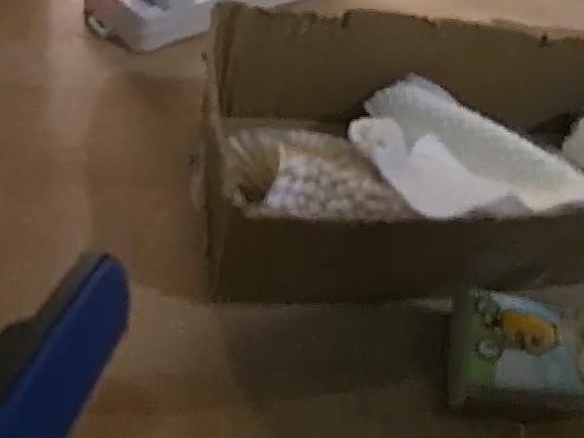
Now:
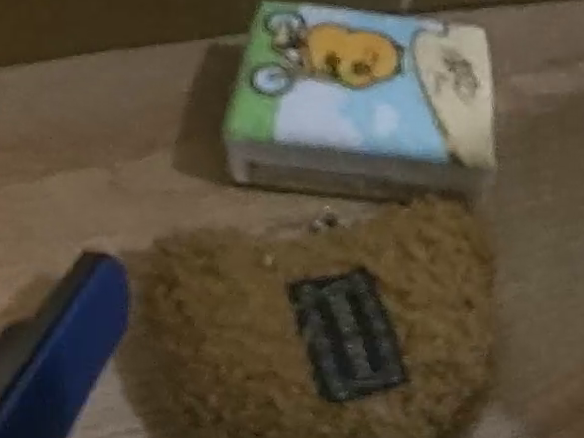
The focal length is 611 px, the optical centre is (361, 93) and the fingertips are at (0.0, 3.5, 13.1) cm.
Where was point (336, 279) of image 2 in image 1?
out of view
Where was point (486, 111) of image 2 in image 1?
out of view
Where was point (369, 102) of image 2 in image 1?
[545, 363]
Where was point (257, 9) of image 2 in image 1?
[467, 295]
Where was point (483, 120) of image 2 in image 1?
out of view
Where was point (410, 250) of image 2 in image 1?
out of view
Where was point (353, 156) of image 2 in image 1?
[536, 395]
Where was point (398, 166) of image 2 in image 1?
[556, 400]
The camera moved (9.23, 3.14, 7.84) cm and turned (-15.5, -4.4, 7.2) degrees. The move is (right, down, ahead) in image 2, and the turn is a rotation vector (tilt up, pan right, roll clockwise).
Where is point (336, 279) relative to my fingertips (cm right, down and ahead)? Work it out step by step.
Same point in image 1: out of view, so can't triangulate
Estimated depth ~ 10.8 cm
Right of the camera = (x - centre x) * depth / focal length = (336 - 361) * 10.8 / 611 = -0.4 cm
Down from the camera = (y - centre y) * depth / focal length = (279 - 93) * 10.8 / 611 = 3.3 cm
From the fingertips = (right, down, depth) - fingertips = (-0.4, 3.3, 10.8) - (0.0, 3.5, 13.1) = (-0.4, -0.2, -2.3) cm
Between the fingers? yes
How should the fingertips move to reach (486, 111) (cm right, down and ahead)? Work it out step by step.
Same point in image 1: out of view, so can't triangulate
Estimated depth ~ 14.6 cm
Right of the camera = (x - centre x) * depth / focal length = (486 - 361) * 14.6 / 611 = 3.0 cm
Down from the camera = (y - centre y) * depth / focal length = (111 - 93) * 14.6 / 611 = 0.4 cm
From the fingertips = (right, down, depth) - fingertips = (3.0, 0.4, 14.6) - (0.0, 3.5, 13.1) = (3.0, -3.1, 1.5) cm
Between the fingers? no
